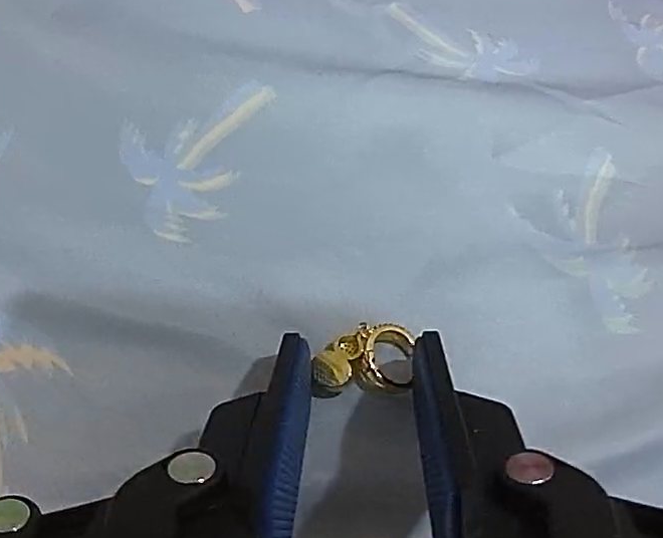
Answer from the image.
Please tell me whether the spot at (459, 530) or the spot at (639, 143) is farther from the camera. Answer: spot at (639, 143)
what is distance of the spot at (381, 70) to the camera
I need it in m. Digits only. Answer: 0.178
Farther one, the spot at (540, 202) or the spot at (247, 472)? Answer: spot at (540, 202)
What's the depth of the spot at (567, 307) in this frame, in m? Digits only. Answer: 0.143
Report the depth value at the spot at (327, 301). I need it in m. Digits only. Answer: 0.141
